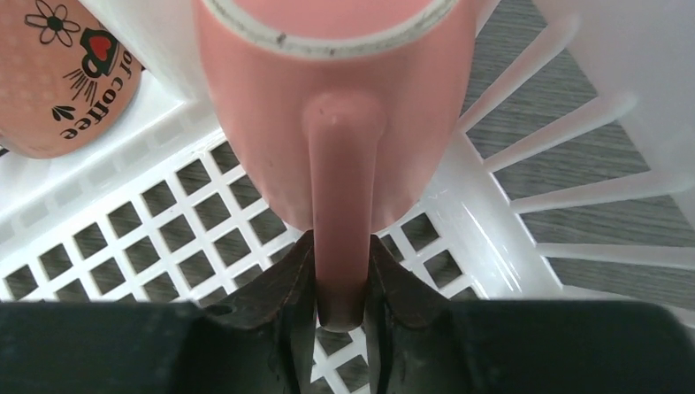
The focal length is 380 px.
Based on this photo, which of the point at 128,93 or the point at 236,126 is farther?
the point at 128,93

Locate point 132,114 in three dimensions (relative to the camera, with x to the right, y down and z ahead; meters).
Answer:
(-0.091, -0.035, 0.160)

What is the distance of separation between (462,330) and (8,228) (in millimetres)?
209

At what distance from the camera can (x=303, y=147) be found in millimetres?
88

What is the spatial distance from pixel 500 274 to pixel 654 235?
0.083m

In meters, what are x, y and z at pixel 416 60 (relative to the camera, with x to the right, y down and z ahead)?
(0.014, -0.028, 0.079)

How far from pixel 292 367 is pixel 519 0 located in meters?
0.205

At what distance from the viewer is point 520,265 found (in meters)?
0.171

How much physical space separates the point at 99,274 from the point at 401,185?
16.1 cm

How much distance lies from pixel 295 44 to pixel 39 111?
11.5 cm

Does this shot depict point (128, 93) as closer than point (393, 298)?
No

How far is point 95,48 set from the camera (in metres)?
0.139

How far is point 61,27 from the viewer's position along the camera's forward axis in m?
0.128

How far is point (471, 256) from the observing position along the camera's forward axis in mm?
178

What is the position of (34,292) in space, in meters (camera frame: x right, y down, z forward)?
(-0.153, 0.047, 0.185)

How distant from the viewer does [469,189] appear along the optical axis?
0.586ft

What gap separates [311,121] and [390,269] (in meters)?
0.046

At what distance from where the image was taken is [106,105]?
0.489 ft

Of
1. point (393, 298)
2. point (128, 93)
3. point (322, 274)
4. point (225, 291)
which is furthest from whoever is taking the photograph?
point (225, 291)

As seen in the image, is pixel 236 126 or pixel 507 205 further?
pixel 507 205

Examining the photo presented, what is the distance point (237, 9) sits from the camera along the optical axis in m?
0.076

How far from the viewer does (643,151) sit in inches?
3.40

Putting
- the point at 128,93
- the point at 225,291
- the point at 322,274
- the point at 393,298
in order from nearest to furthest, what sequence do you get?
the point at 393,298 → the point at 322,274 → the point at 128,93 → the point at 225,291
